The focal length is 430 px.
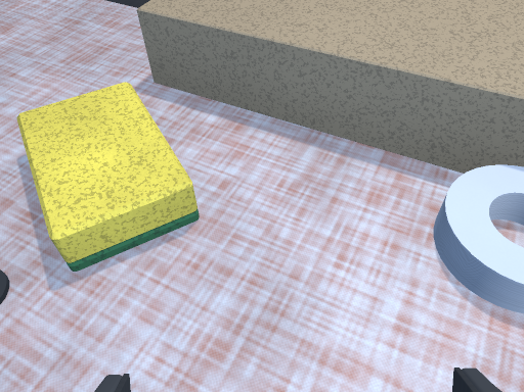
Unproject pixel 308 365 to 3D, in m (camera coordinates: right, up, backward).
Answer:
(0.018, -0.064, -0.162)

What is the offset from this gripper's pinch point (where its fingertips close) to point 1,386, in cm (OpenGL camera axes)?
(-10.6, -1.3, -2.8)

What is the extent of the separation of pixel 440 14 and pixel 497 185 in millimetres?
108

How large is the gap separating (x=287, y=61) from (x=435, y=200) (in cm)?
10.6

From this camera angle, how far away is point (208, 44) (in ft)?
0.81

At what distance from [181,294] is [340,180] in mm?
101

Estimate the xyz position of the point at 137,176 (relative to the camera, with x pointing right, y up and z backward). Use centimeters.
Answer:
(-5.6, 0.9, -19.4)

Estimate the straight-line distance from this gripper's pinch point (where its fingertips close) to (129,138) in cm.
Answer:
14.0

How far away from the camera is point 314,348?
6.55 inches

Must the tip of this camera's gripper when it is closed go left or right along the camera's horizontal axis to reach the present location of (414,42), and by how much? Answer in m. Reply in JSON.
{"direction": "right", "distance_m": 0.069}

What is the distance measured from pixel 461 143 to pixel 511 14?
88 mm

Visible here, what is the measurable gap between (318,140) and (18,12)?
29.8 centimetres

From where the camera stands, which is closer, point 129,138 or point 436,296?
point 436,296

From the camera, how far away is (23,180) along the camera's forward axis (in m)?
0.23

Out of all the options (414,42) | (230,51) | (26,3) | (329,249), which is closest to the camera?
(329,249)

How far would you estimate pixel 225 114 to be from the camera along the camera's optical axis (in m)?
0.27

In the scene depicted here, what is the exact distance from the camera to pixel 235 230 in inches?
8.10

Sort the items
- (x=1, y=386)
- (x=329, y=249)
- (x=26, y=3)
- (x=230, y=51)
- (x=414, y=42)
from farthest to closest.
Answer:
1. (x=26, y=3)
2. (x=230, y=51)
3. (x=414, y=42)
4. (x=329, y=249)
5. (x=1, y=386)

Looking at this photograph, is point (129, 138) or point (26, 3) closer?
point (129, 138)

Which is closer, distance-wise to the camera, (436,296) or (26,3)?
(436,296)

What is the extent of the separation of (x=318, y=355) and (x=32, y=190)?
0.17 m

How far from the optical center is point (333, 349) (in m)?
0.17

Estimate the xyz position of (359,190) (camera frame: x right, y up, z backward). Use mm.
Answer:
(50, 3, -222)

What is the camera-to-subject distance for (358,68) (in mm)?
214

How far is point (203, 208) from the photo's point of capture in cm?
21.6

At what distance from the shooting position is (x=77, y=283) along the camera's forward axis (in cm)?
18.8
